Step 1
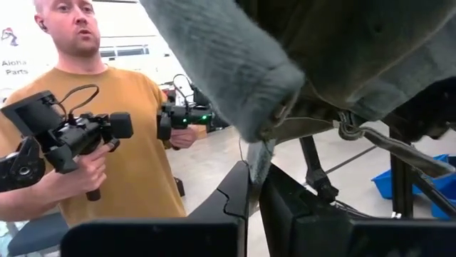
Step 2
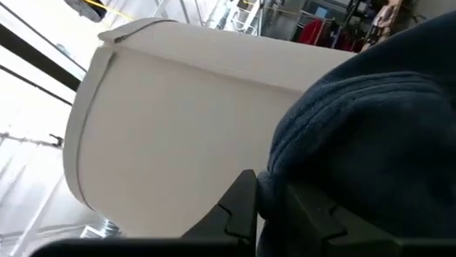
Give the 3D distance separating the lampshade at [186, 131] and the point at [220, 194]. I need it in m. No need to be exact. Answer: 0.05
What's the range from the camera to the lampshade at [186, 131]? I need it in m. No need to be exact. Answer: 0.19
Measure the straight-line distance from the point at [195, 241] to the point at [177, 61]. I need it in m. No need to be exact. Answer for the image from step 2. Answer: 0.17
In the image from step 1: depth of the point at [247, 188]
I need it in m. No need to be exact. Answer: 0.08
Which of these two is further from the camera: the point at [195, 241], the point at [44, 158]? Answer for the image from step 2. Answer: point at [44, 158]
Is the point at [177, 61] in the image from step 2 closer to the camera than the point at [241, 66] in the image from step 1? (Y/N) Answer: N
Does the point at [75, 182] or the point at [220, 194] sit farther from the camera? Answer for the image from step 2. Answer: point at [75, 182]
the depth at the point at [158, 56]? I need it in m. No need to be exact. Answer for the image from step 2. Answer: 0.20
